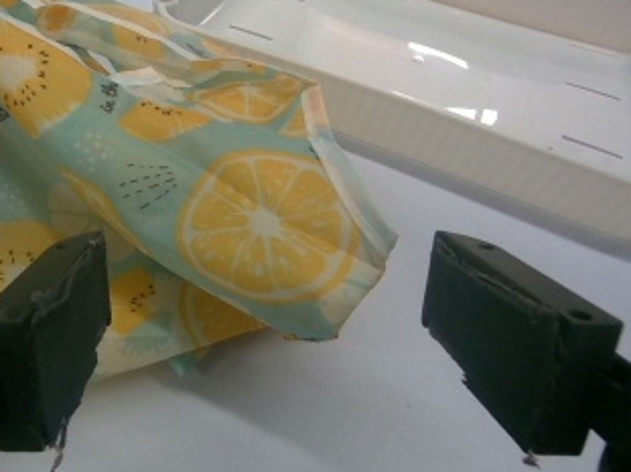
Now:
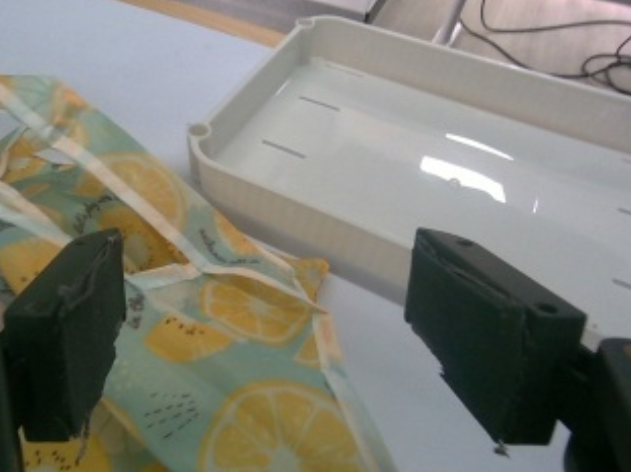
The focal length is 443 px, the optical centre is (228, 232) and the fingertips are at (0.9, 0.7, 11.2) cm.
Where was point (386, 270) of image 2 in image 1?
[367, 135]
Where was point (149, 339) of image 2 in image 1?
[122, 121]
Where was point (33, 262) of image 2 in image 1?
out of view
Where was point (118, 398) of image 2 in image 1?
[91, 171]
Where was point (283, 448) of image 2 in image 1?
[263, 209]
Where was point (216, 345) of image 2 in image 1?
[194, 122]
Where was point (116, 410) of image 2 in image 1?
[88, 186]
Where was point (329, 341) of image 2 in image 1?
[317, 110]
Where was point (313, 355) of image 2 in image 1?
[300, 126]
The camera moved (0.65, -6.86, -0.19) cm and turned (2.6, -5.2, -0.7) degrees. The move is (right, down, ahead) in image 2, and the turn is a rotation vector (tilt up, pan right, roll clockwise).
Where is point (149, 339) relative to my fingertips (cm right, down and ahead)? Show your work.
In image 1: (122, 121)
Lens distortion: small
With the camera's turn undone = (122, 121) rotated by (-2.6, 5.2, 0.7) degrees = (166, 143)
Parallax in y = 143 - 339 = -196 px
Pixels from centre = 143 - 232 = -89 px
Depth = (focal length × move down - pixels from centre × move ahead) / parallax = (443 × (-6.86) - (-89) × (-0.19)) / (-196) = (-3038.98 - 16.91) / (-196) = -3055.89 / (-196) = 15.6 cm
Right of the camera = (x - centre x) × depth / focal length = (149 - 228) × 15.6 / 443 = -2.8 cm
Down from the camera = (y - centre y) × depth / focal length = (339 - 232) × 15.6 / 443 = 3.8 cm
From the fingertips = (right, down, depth) - fingertips = (-2.8, 3.8, 15.6) - (0.9, 0.7, 11.2) = (-3.7, 3.1, 4.4) cm
Between the fingers? no
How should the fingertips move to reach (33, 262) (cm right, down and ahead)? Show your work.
In image 1: out of view, so can't triangulate
Depth by eye ≈ 15.6 cm
Right of the camera = (x - centre x) × depth / focal length = (33 - 228) × 15.6 / 443 = -6.9 cm
Down from the camera = (y - centre y) × depth / focal length = (262 - 232) × 15.6 / 443 = 1.1 cm
From the fingertips = (right, down, depth) - fingertips = (-6.9, 1.1, 15.6) - (0.9, 0.7, 11.2) = (-7.8, 0.4, 4.4) cm
Between the fingers? no
